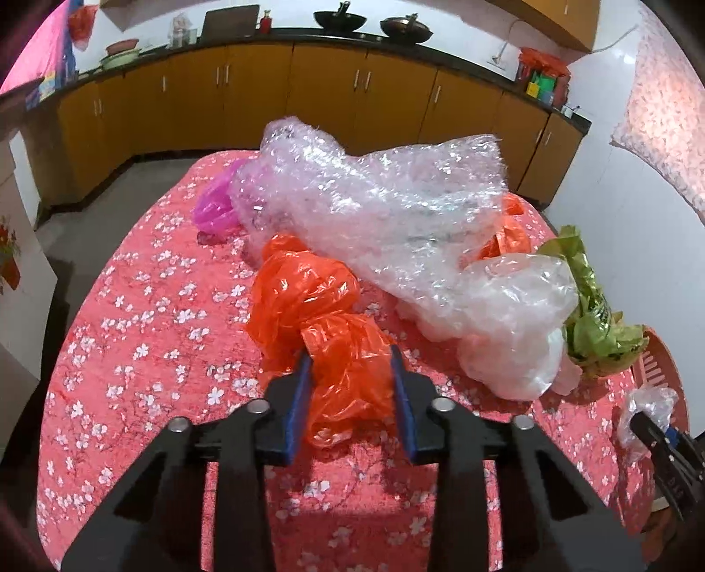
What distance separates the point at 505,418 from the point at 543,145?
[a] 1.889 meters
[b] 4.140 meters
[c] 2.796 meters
[a]
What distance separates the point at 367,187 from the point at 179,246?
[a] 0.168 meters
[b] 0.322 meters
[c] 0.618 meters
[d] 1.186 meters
[a]
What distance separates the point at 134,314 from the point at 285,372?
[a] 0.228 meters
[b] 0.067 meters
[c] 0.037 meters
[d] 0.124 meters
[d]
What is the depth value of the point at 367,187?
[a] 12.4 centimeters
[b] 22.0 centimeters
[a]
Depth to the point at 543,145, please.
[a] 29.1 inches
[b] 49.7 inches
[b]
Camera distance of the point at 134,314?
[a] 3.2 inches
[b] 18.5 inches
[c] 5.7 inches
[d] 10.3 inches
[c]
